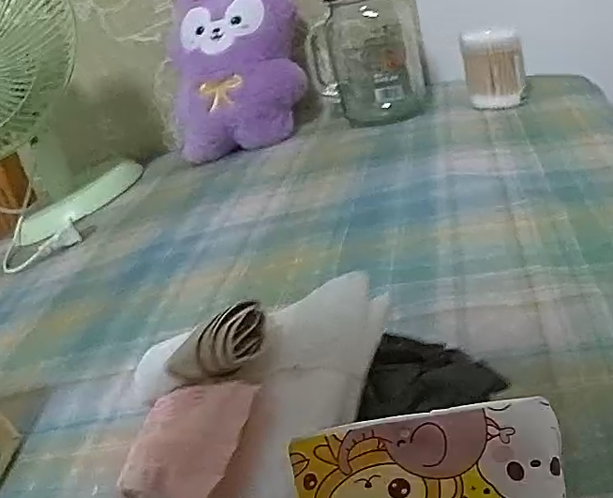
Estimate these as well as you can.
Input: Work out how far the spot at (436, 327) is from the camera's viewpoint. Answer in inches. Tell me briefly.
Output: The distance between the lens and the spot at (436, 327) is 9.2 in.
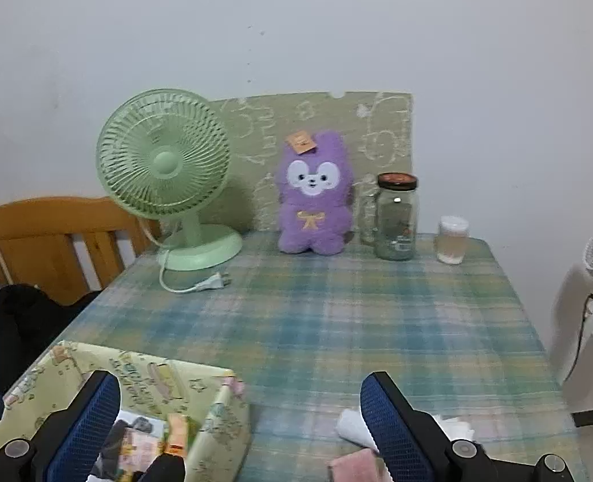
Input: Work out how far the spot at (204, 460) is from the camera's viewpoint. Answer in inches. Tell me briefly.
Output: The distance between the lens and the spot at (204, 460) is 7.6 in.
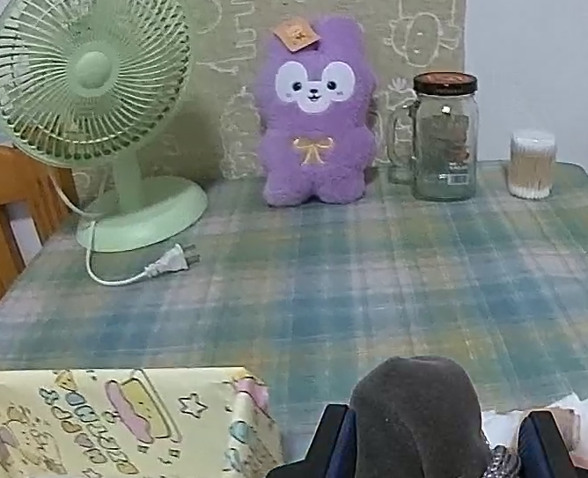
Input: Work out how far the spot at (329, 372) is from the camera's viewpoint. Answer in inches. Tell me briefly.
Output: The distance between the lens and the spot at (329, 372) is 15.3 in.
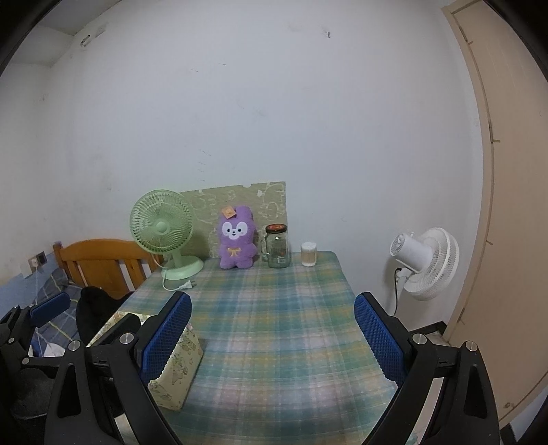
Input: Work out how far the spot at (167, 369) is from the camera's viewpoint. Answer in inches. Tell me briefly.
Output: The distance between the lens and the spot at (167, 369) is 9.6 in.
